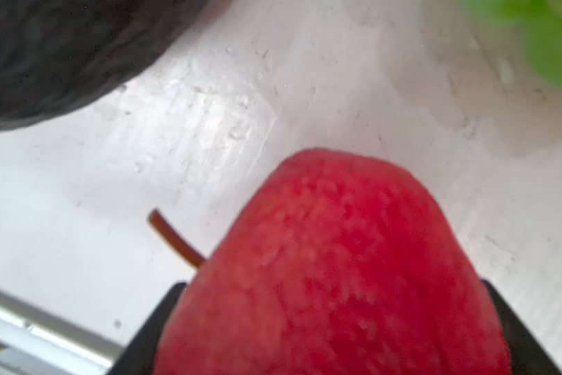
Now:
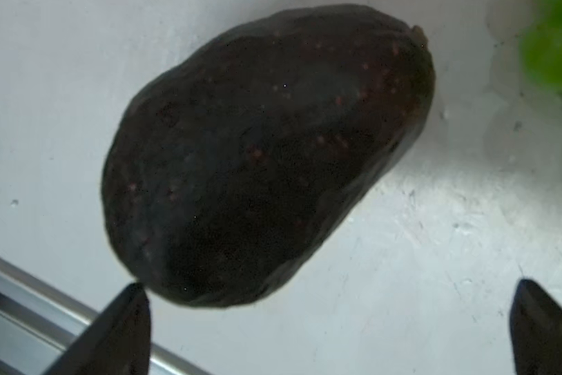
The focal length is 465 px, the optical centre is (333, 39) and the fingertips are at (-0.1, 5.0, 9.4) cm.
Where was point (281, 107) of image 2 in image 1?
out of view
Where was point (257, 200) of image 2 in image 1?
out of view
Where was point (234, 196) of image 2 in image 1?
out of view
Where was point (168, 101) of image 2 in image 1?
out of view
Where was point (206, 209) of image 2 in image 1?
out of view
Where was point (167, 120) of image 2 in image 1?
out of view
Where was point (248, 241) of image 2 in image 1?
[18, 4]
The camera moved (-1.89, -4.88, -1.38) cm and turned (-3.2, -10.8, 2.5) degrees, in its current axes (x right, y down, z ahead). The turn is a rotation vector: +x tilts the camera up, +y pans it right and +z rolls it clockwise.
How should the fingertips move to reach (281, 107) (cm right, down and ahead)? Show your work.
In image 1: out of view, so can't triangulate
Estimated depth ≈ 9.8 cm
Right of the camera = (x − centre x) × depth / focal length = (281 − 333) × 9.8 / 465 = -1.1 cm
Down from the camera = (y − centre y) × depth / focal length = (107 − 39) × 9.8 / 465 = 1.4 cm
From the fingertips = (right, down, depth) − fingertips = (-1.1, 1.4, 9.8) − (-0.1, 5.0, 9.4) = (-1.0, -3.6, 0.4) cm
Between the fingers? no
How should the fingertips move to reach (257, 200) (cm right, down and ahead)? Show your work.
In image 1: out of view, so can't triangulate
Estimated depth ≈ 9.8 cm
Right of the camera ≈ -1.6 cm
Down from the camera ≈ 3.2 cm
From the fingertips = (right, down, depth) − fingertips = (-1.6, 3.2, 9.8) − (-0.1, 5.0, 9.4) = (-1.5, -1.8, 0.4) cm
Between the fingers? maybe
